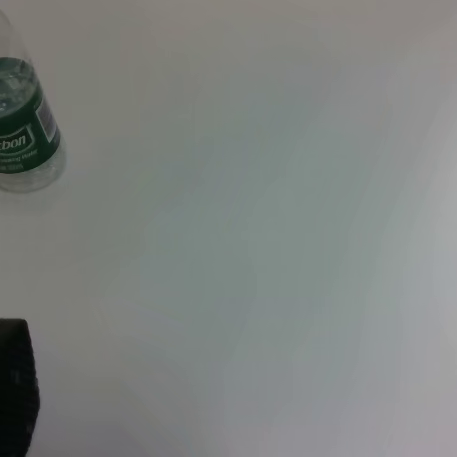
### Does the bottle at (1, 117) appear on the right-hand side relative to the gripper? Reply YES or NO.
NO.

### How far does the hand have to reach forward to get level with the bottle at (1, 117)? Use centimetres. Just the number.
26.0

